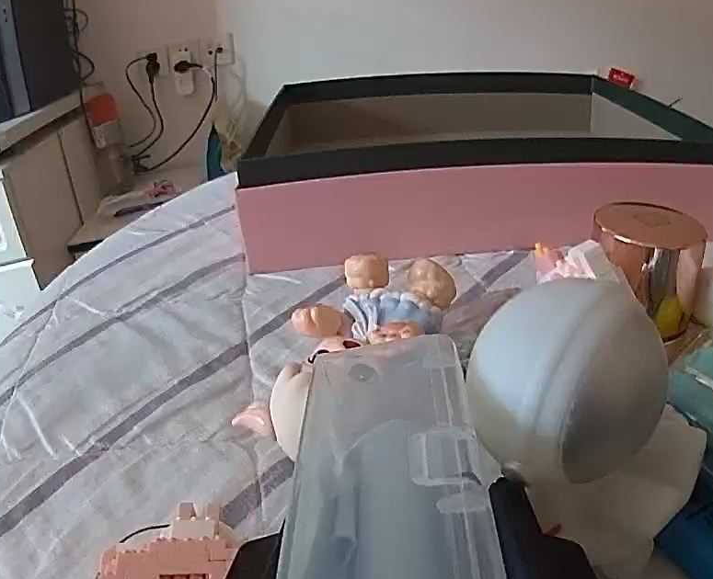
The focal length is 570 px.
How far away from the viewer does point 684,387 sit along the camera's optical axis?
0.433ft

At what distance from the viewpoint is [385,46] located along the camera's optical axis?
1340 millimetres

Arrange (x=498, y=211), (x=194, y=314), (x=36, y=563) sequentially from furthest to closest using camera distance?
(x=498, y=211) → (x=194, y=314) → (x=36, y=563)

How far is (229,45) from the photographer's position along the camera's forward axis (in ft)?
4.322

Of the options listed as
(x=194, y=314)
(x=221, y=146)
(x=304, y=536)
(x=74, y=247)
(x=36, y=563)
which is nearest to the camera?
(x=304, y=536)

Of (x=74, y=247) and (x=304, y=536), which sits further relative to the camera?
(x=74, y=247)

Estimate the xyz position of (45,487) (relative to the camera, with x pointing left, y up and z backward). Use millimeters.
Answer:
(105, -63, -161)

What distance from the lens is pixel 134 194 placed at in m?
1.234

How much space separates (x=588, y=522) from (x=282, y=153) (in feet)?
1.130

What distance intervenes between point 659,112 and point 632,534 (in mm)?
349

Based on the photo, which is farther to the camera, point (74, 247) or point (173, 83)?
point (173, 83)

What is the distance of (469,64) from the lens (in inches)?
53.95

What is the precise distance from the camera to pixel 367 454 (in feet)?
0.319

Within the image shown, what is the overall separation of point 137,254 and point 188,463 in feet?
0.599

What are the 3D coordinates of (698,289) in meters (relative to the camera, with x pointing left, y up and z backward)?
(-0.131, 0.003, -0.191)

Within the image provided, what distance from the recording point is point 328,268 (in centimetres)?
28.1

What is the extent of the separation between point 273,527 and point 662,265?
0.516 feet

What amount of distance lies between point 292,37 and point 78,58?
0.573 m

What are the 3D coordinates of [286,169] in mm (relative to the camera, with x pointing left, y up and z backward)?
(34, 57, -266)

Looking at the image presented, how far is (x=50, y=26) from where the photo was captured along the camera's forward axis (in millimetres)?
1094

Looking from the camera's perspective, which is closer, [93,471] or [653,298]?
[93,471]

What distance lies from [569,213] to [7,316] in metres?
1.145

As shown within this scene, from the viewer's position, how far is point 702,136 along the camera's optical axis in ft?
0.981
